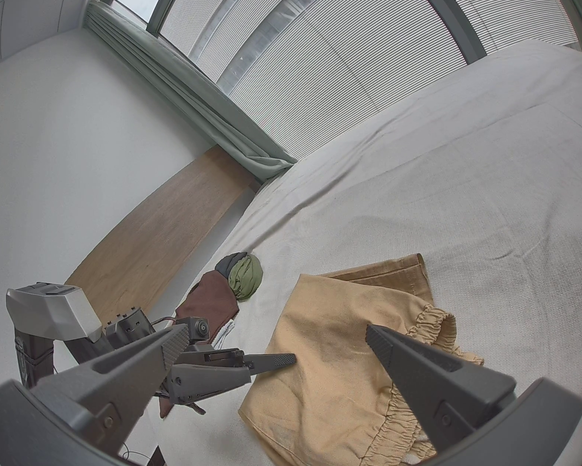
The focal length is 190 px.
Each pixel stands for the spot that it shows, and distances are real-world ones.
direct distance the spot at [290, 403]–the spot at [422, 312]: 0.158 meters
distance camera to the spot at [160, 271]: 0.808 meters
the spot at [135, 280] z distance from camera: 0.715 meters
more remote of the spot at [422, 312] and the spot at [393, 86]: the spot at [393, 86]
